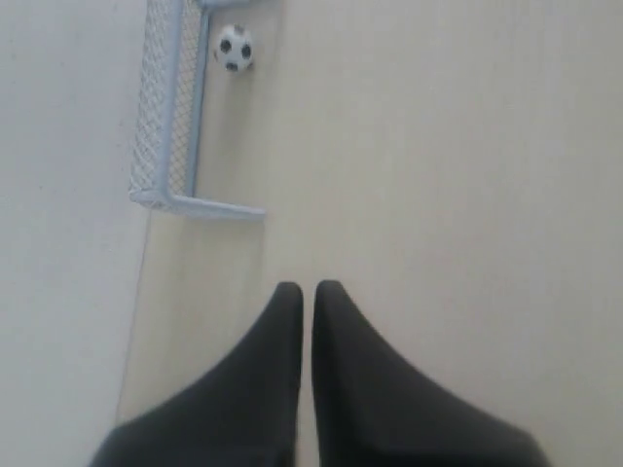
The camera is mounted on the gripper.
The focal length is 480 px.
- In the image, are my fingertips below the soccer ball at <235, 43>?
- Yes.
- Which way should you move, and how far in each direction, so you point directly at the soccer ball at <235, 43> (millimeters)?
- It needs 71 mm to the left and 62 mm up.
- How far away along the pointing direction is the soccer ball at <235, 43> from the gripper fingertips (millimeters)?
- 375 mm along the approach axis.
